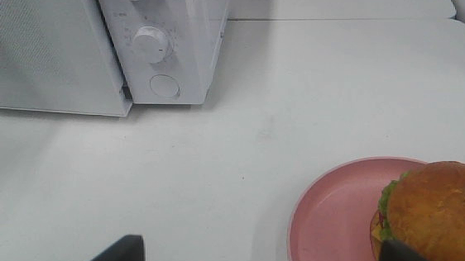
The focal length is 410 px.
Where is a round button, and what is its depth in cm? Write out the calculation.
Position in the image: (164, 85)
Endpoints: (151, 85), (178, 85)
Span in the image = 178 − 151 = 27 px
True span ≈ 3.3 cm
Distance from the camera = focal length × true span / span in the image = 410 × 3.3 / 27 = 50.1 cm
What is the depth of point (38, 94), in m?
0.522
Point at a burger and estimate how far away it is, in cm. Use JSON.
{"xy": [448, 209], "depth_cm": 31.2}
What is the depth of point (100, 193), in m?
0.457
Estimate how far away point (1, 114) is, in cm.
55.4
